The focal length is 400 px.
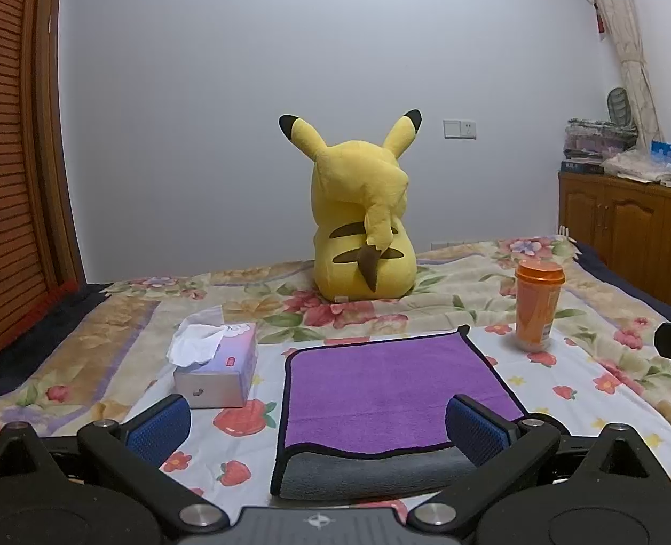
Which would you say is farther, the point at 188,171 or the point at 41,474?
the point at 188,171

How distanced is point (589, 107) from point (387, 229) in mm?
1807

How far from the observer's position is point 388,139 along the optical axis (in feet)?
3.08

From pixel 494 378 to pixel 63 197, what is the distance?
76.72 inches

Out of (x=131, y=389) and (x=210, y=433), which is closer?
(x=210, y=433)

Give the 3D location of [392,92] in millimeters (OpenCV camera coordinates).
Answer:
(269, -842, 1708)

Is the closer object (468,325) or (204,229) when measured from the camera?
(468,325)

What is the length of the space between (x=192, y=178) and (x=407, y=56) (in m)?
1.16

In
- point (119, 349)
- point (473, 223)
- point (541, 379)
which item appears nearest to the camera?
point (541, 379)

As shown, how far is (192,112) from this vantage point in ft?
5.38

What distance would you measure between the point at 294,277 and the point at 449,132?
1205 mm

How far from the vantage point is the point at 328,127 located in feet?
5.67

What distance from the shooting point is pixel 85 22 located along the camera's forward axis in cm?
142.2

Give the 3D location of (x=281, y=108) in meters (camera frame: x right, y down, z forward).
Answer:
(-0.239, -0.747, 1.683)

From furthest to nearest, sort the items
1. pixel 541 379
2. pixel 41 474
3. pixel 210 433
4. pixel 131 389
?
pixel 131 389, pixel 541 379, pixel 210 433, pixel 41 474

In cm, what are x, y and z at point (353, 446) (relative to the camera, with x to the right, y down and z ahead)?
(2.0, 18.3, 39.3)

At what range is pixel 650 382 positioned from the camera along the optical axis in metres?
0.45

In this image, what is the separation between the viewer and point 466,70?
1.69 metres

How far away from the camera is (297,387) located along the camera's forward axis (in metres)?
0.51

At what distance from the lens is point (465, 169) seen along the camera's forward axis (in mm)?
1834

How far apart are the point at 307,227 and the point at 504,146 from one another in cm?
106.8

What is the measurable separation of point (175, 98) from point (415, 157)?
3.787ft

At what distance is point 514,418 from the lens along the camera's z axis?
0.41 meters
